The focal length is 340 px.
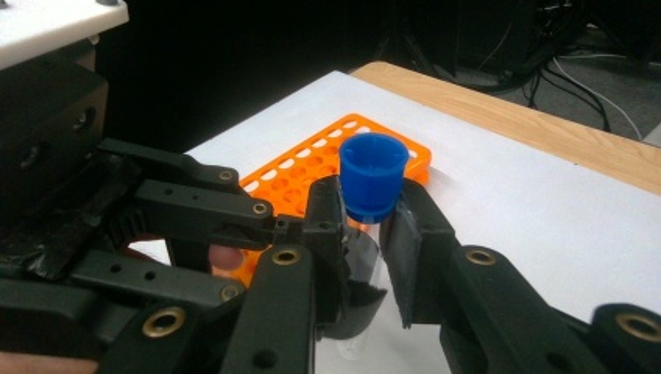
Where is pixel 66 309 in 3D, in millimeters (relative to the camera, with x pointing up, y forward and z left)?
(-30, 83, 65)

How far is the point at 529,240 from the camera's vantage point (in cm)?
29.5

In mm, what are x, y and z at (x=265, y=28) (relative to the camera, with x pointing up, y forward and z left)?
(518, 1109, 210)

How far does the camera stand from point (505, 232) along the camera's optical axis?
305 mm

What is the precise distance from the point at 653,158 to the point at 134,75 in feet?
3.258

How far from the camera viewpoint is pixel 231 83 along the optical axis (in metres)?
1.070

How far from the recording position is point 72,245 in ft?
0.325

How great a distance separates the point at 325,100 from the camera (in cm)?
53.5

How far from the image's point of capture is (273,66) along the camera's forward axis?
118.4cm

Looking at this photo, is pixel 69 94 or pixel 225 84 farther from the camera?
pixel 225 84

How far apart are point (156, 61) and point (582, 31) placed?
6.416 feet

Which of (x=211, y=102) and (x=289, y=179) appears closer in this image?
(x=289, y=179)

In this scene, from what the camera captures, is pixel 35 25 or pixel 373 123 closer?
pixel 35 25

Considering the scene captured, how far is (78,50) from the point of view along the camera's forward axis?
0.113 m

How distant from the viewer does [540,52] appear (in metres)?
1.526

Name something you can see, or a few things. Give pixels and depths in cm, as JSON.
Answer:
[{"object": "blue cap", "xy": [373, 178], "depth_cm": 6.7}]

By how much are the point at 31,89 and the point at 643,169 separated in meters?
0.484

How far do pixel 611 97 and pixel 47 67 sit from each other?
5.909ft
